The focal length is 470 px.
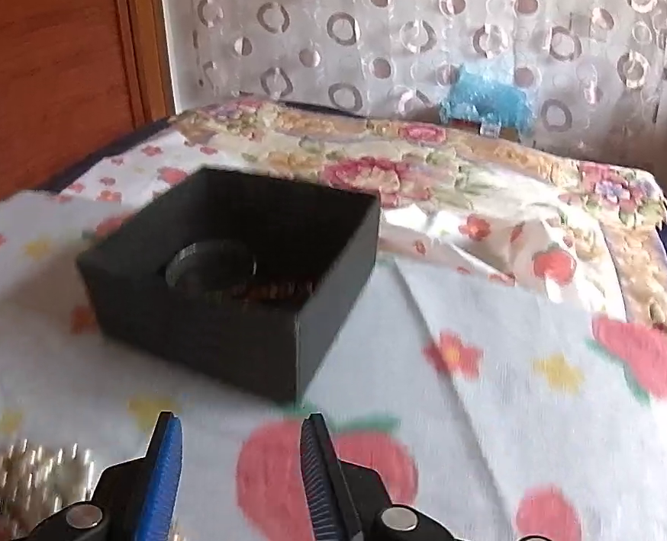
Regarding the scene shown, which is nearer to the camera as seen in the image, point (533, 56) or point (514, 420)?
point (514, 420)

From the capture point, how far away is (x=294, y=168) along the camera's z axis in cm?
112.4

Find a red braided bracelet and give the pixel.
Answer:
(274, 294)

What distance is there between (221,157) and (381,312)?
0.93m

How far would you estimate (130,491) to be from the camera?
2.97 inches

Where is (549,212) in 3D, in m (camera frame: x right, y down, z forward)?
(0.513, -0.141, 1.020)

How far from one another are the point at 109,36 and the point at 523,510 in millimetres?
1357

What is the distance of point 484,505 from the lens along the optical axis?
0.18 meters

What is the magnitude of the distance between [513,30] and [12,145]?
1.85 metres

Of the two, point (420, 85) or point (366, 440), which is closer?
point (366, 440)

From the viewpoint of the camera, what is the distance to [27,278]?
0.30 meters

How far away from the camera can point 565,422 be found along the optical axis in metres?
0.22

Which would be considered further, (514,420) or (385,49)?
(385,49)

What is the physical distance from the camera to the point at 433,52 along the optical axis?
1.84m

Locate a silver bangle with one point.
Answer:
(209, 264)

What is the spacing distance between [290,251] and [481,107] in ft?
5.87

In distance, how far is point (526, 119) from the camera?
1.78 m

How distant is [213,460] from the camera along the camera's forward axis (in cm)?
19.2

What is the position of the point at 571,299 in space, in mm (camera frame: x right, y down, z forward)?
(348, 33, 618)
